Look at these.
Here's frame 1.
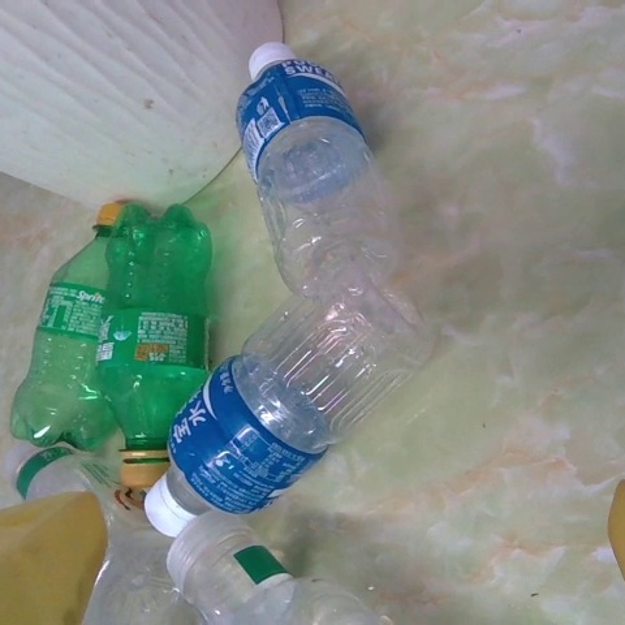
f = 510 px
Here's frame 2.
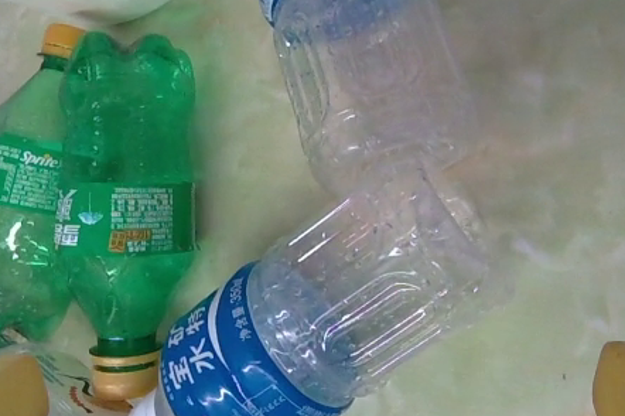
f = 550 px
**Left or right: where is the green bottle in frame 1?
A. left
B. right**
A

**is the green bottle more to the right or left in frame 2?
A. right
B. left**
B

